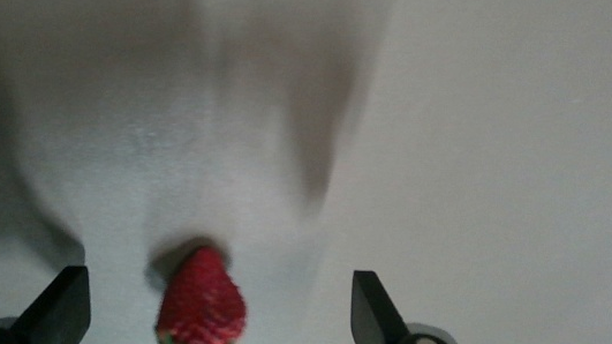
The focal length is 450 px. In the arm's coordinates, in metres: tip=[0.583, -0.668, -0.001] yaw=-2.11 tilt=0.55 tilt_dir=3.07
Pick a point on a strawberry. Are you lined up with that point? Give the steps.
Strawberry: pixel (201, 324)
Where the gripper would land: (221, 297)
Offset right in the image ≈ -0.010 m
Offset up in the image ≈ 0.010 m (measured in the arm's xy plane; from this camera angle, the point appears below the landing spot)
Image right, in the arm's axes = (cos(yaw), sin(yaw)) = (cos(-2.11), sin(-2.11)) = (-0.513, -0.858)
Image up, in the arm's axes = (-sin(yaw), cos(yaw)) = (0.858, -0.513)
Move = offset right × image right + offset up × image up = -0.010 × (-0.513, -0.858) + 0.010 × (0.858, -0.513) = (0.014, 0.003) m
New position = tip + move = (0.583, -0.668) + (0.014, 0.003) = (0.597, -0.665) m
Distance to move = √(0.014² + 0.003²) = 0.014 m
Lined up (within 0.02 m)? 0.014 < 0.02, so yes
